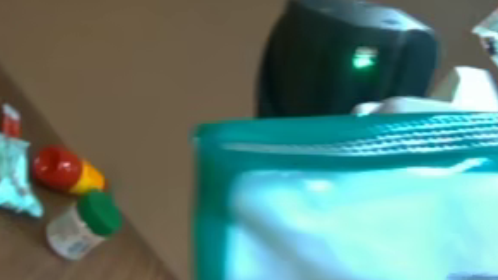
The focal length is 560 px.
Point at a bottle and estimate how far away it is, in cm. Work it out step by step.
Location: (91, 219)
Edge pixels: (52, 249), (113, 203)
Span in pixels = √((113 − 52)² + (249 − 203)²) = 76 px
Actual span ≈ 10.1 cm
Depth = focal length × actual span ÷ span in pixels = 560 × 10.1 ÷ 76 = 74.4 cm
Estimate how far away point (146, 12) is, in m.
0.939
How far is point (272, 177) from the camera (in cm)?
9.4
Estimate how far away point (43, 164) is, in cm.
81.6
